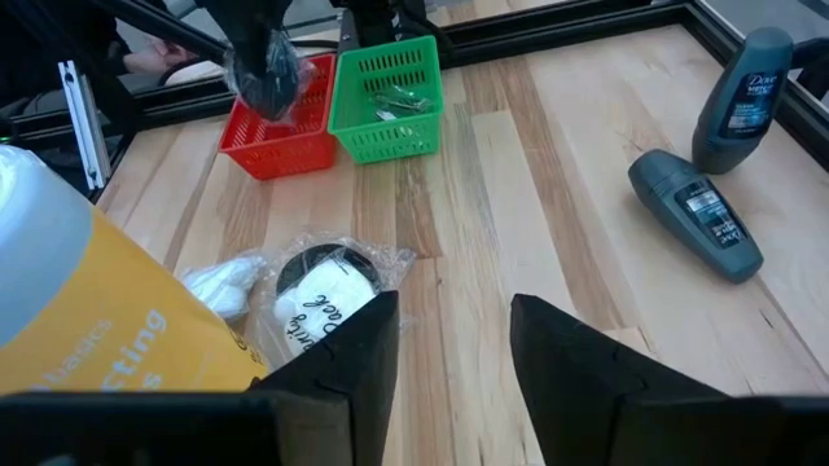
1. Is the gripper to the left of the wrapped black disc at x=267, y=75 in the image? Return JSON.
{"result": false}
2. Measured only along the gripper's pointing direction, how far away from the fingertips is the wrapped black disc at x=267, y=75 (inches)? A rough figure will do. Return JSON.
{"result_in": 12}
